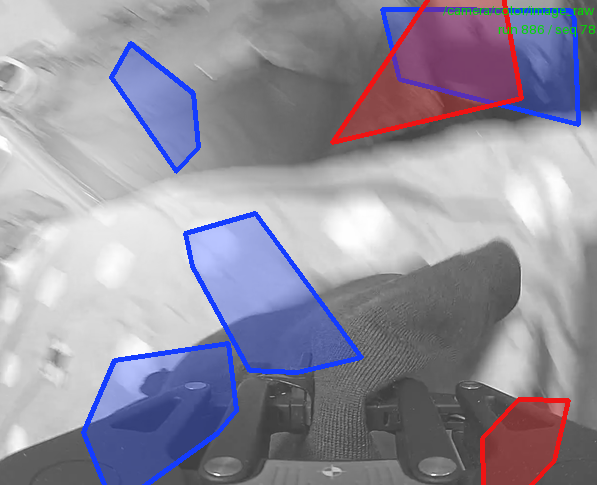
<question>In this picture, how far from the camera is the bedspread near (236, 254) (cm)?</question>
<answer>44.1 centimeters</answer>
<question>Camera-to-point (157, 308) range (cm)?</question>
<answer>43.9 centimeters</answer>
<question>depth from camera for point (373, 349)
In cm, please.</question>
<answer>10.0 centimeters</answer>
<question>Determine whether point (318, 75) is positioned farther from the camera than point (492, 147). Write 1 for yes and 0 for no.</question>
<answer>1</answer>
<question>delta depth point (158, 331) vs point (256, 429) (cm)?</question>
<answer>34.8 centimeters</answer>
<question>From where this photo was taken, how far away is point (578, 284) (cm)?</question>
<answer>22.4 centimeters</answer>
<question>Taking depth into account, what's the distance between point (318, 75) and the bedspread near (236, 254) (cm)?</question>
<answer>50.5 centimeters</answer>
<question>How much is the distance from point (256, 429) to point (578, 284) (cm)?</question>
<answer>27.7 centimeters</answer>
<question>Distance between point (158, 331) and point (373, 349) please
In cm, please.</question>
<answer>37.8 centimeters</answer>
